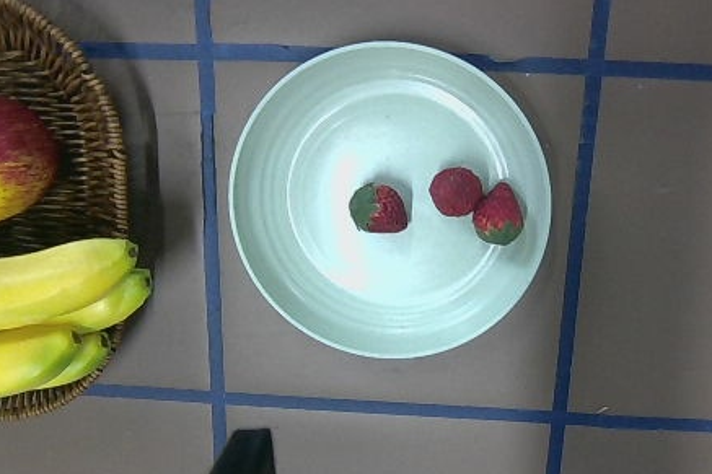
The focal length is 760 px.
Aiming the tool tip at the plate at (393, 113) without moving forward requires 2.0 inches to the left and 2.4 inches up.
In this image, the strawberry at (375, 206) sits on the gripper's left.
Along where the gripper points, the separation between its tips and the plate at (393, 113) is 12.7 inches.
